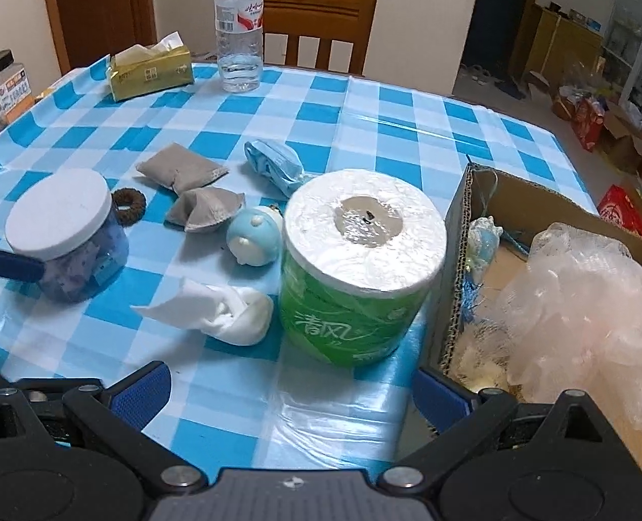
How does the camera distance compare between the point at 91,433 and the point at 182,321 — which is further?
the point at 182,321

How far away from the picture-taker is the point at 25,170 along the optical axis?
0.372m

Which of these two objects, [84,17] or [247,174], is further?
[84,17]

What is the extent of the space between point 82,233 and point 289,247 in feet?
0.511

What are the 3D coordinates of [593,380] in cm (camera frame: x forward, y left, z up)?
(16.7, -15.9, -6.6)

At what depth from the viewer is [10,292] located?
25.9 centimetres

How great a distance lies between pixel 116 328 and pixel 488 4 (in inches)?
155.62

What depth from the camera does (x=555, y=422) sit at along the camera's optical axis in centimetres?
7.2

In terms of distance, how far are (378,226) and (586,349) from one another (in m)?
0.142

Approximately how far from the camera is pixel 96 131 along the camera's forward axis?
1.414 ft

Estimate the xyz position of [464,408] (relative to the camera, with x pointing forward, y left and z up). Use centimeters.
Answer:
(9.9, -4.3, -4.3)

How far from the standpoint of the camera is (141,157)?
39.4 centimetres

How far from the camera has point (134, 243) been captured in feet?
1.021

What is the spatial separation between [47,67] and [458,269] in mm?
1632

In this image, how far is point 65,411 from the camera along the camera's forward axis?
0.074 m

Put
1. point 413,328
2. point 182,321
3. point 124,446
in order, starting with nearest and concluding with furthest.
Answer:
point 124,446 < point 182,321 < point 413,328

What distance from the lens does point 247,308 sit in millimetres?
245

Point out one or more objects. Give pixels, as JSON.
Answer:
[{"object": "mesh pouf", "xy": [580, 317]}]
